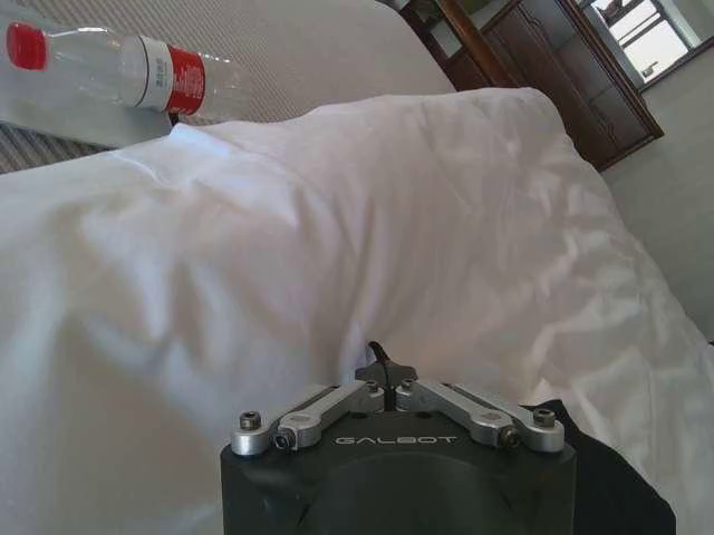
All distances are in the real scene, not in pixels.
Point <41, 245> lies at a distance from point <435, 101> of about 42.7 centimetres.
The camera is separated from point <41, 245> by 12.3 centimetres.
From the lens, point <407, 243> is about 27.4 centimetres away.
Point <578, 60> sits 248.4 centimetres from the camera.
